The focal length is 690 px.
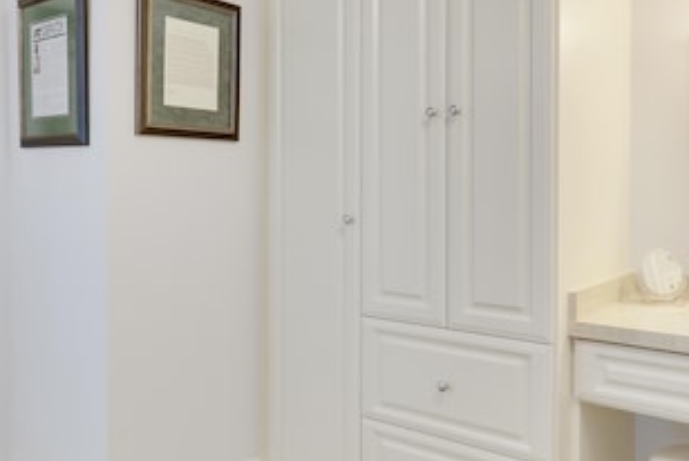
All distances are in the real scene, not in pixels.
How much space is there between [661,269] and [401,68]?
1.08 metres

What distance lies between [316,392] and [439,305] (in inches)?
25.9

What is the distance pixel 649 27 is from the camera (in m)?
2.38

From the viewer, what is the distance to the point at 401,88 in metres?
2.25

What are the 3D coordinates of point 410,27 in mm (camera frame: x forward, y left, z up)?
(2212, -215, 661)

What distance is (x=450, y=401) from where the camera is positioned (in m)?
2.21

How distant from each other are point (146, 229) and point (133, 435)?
0.69 meters

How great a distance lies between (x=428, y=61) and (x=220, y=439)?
5.19 ft

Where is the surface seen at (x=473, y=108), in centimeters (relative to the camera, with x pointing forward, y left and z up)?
(209, -39, 38)

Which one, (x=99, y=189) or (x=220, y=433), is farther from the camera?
(x=220, y=433)

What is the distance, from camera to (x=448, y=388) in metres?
2.21

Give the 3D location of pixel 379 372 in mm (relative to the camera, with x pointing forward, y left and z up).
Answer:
(2385, -118, -478)

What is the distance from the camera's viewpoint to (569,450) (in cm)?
204

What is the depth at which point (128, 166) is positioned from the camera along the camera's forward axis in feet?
7.42

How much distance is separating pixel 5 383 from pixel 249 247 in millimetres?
1071

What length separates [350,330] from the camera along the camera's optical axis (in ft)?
8.08

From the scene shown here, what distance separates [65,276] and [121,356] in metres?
0.36

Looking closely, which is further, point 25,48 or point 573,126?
point 25,48

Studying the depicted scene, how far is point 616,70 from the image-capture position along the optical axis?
2320 millimetres

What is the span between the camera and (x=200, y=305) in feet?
8.32

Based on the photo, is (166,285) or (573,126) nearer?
(573,126)
